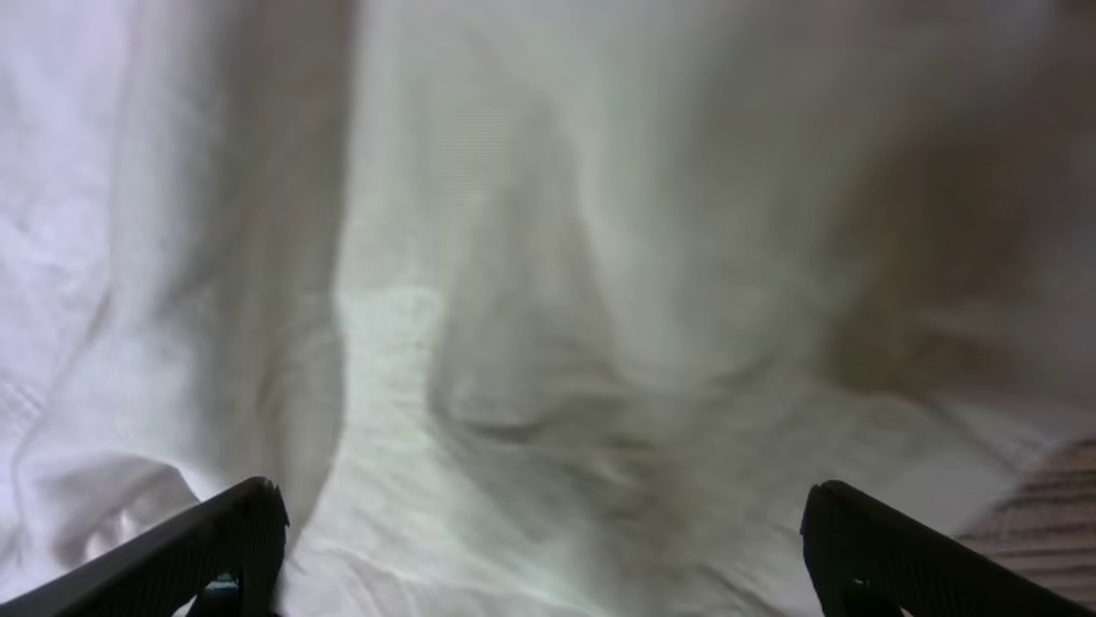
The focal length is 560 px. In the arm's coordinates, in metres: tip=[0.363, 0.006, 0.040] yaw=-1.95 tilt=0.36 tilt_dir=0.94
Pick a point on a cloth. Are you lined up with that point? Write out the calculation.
Cloth: pixel (550, 273)
Spot straight below the gripper: (612, 384)
Offset right in the picture ≈ -0.016 m
Offset up in the picture ≈ 0.027 m
Picture right, in the arm's axes = (cos(yaw), sin(yaw)) = (cos(-1.95), sin(-1.95)) = (-0.370, -0.929)
Picture up, in the arm's axes = (-sin(yaw), cos(yaw)) = (0.929, -0.370)
Move = offset right × picture right + offset up × picture up = -0.016 × (-0.370, -0.929) + 0.027 × (0.929, -0.370) = (0.031, 0.005) m
New position = tip + move = (0.363, 0.006) + (0.031, 0.005) = (0.394, 0.011) m
Distance to move = √(0.031² + 0.005²) = 0.031 m
Lined up (within 0.02 m)? 0.031 ≥ 0.02, so no
